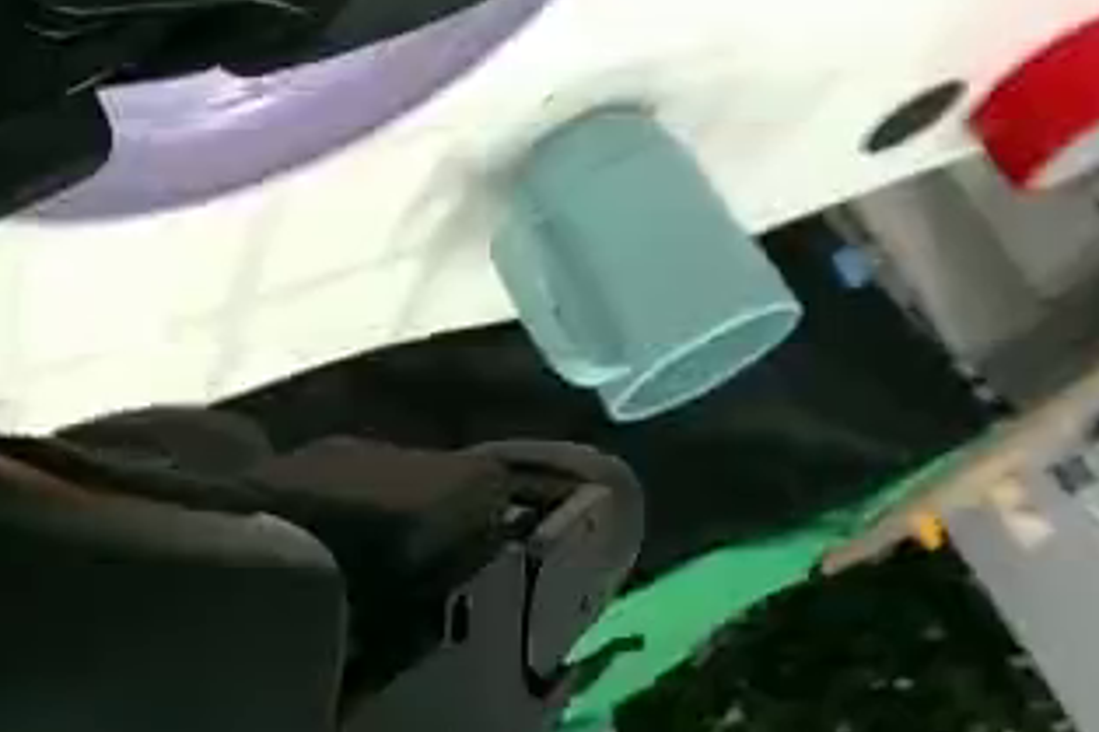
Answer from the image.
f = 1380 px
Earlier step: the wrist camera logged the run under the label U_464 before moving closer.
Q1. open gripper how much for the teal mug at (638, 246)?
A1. 3.7in

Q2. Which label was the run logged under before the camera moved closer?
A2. The run was logged under the label U_464.

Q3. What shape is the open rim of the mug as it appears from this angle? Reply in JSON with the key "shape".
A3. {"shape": "oval"}

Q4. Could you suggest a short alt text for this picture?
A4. A tilted view of a teal mug on a white surface, with a dark gripper reaching in from the lower left.

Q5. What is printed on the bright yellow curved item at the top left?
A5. The curved item at the top left is pale purple rather than yellow, and no print can be made out on it.

